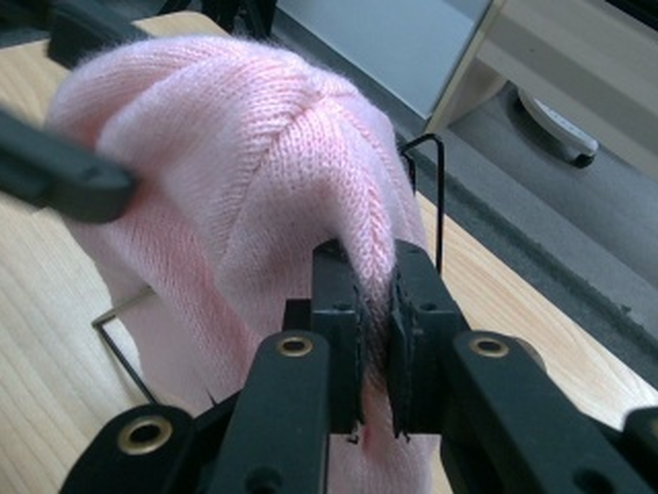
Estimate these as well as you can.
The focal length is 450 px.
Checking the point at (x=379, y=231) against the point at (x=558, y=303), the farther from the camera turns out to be the point at (x=558, y=303).
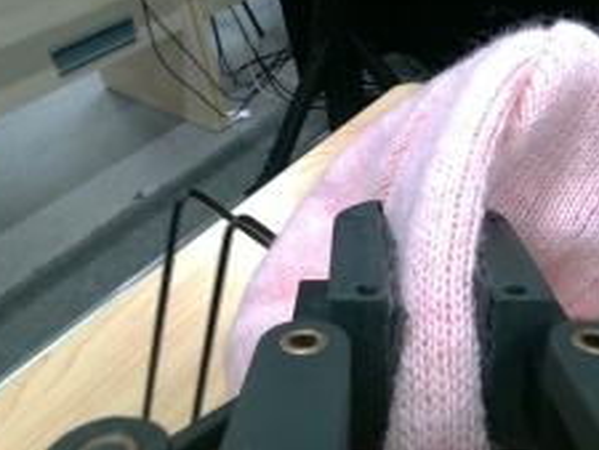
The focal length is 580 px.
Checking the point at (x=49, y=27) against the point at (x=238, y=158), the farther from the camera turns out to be the point at (x=238, y=158).
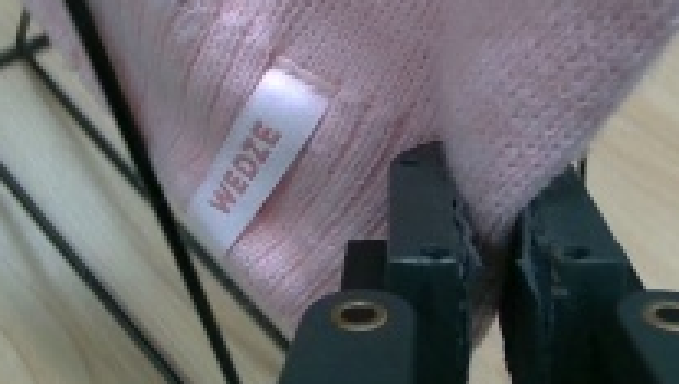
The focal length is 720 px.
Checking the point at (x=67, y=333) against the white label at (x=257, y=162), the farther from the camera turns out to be the point at (x=67, y=333).
